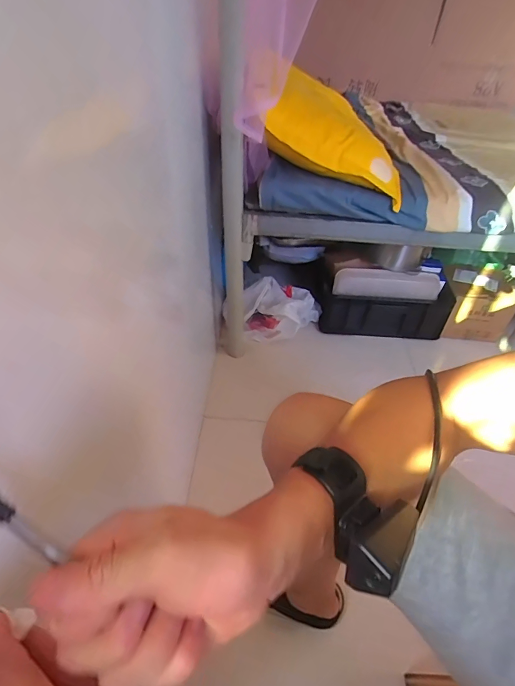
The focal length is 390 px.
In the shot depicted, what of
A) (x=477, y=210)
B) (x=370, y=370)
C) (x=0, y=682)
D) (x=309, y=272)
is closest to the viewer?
(x=0, y=682)

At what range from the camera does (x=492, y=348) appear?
4.235 ft

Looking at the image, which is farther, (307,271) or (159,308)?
(307,271)

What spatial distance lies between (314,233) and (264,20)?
0.42 m

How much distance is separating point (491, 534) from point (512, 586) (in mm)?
44

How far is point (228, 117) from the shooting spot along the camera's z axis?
786mm

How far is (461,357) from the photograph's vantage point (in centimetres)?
128.8

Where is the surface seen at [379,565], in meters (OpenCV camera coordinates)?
(0.072, 0.131, 0.232)

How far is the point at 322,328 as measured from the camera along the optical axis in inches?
52.07

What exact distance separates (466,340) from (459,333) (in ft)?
0.11

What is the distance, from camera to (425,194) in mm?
856

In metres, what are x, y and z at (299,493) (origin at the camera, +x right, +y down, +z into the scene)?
(0.027, 0.095, 0.248)

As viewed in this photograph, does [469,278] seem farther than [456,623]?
Yes

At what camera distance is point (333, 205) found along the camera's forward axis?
89.8cm

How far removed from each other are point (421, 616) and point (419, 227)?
0.76 m

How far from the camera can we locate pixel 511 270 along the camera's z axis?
139.8 cm

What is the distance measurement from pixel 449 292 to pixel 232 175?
0.74m

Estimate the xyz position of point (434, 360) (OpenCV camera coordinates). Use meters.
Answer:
(0.578, 0.058, 1.291)

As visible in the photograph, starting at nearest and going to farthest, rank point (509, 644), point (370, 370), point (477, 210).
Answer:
point (509, 644)
point (477, 210)
point (370, 370)

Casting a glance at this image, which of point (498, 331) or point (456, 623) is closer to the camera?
point (456, 623)

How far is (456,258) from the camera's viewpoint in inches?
53.70

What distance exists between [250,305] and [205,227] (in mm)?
289

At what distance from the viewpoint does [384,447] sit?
1.026ft
